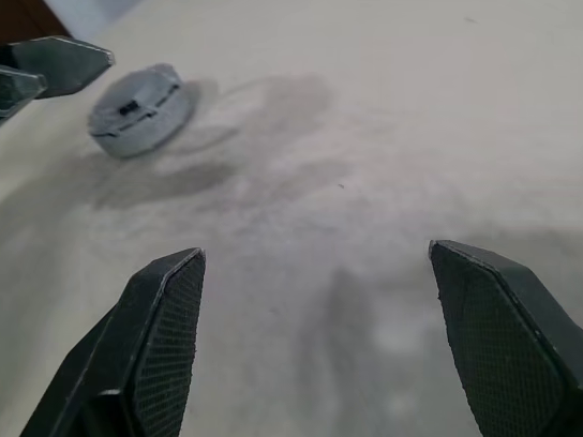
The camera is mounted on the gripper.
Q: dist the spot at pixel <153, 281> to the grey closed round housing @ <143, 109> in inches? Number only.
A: 9.0
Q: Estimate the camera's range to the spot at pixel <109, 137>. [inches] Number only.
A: 11.1
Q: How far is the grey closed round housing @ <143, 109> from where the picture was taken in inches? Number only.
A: 10.8
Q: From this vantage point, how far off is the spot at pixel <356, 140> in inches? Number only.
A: 8.7
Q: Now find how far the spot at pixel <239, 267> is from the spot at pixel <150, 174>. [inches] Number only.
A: 4.7
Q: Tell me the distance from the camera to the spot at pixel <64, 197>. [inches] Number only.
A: 11.9
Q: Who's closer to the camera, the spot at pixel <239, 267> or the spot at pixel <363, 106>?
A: spot at pixel <239, 267>
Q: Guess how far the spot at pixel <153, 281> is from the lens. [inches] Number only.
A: 3.0
